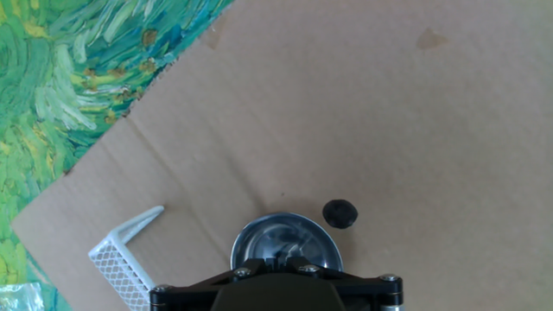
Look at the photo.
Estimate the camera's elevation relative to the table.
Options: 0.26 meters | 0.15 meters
0.26 meters
